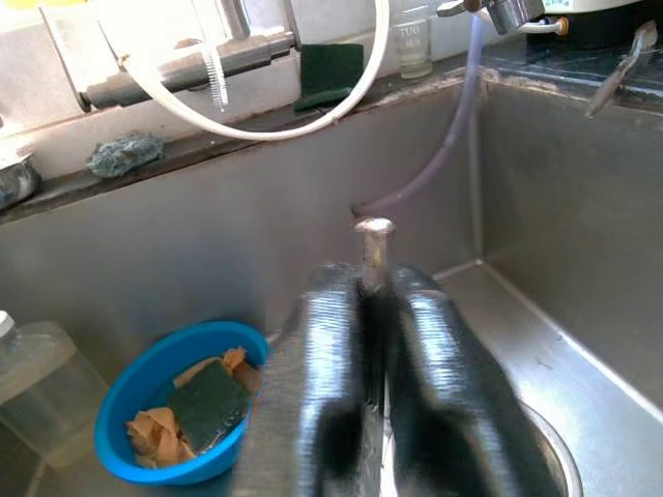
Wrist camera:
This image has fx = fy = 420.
more distant: the thin metal utensil handle located at <375, 243> or the blue bowl located at <122, 414> ... blue bowl
range to the spot at <658, 475> (cm) ... 28.2
front-most of the spot at <432, 314>, the spot at <39, 392> ... spot at <432, 314>
d(the spot at <658, 475>, the thin metal utensil handle located at <375, 243>) (cm) ... 33.4
depth to the spot at <112, 388> (cm) ... 38.5
line length the spot at <422, 302> to the blue bowl located at <122, 414> (cm) ... 39.7
additional distance the spot at <175, 227> beyond the spot at <234, 457> (cm) ... 5.4
